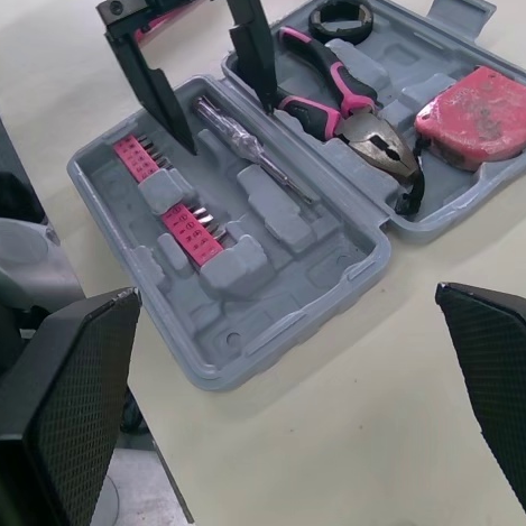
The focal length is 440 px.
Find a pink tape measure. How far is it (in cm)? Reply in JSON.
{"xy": [487, 105], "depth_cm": 24.0}
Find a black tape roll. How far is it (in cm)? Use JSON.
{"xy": [341, 15], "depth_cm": 32.7}
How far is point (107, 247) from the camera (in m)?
0.28
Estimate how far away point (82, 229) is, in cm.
29.8
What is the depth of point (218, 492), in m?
0.20
